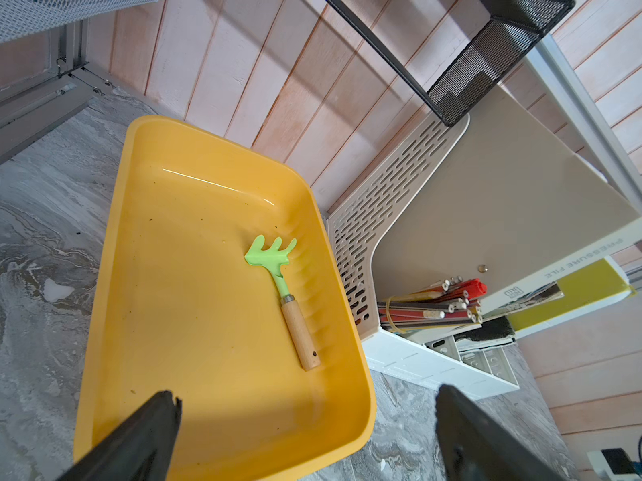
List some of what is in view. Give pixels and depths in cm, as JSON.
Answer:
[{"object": "hand rake", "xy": [282, 290], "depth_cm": 35.2}, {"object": "yellow storage box", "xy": [184, 270], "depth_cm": 29.4}]

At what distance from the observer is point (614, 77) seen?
0.44 m

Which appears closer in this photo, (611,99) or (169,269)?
(169,269)

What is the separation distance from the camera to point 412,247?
1.181 feet

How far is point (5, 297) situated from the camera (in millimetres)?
195

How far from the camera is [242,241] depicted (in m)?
0.37

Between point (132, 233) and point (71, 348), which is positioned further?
point (132, 233)

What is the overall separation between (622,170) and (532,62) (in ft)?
0.88

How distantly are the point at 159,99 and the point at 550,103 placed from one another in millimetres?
638

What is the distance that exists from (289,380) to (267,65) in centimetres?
42.1

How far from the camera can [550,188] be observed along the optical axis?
25.7 centimetres

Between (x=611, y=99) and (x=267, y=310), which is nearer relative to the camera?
(x=267, y=310)

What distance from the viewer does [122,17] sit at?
0.37 m

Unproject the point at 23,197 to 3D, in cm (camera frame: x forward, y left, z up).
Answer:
(23.8, 28.1, 3.8)

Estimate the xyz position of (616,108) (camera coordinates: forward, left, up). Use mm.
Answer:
(464, -468, 196)

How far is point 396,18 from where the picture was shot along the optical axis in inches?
15.27

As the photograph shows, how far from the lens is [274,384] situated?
11.27 inches

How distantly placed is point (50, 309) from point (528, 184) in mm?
437
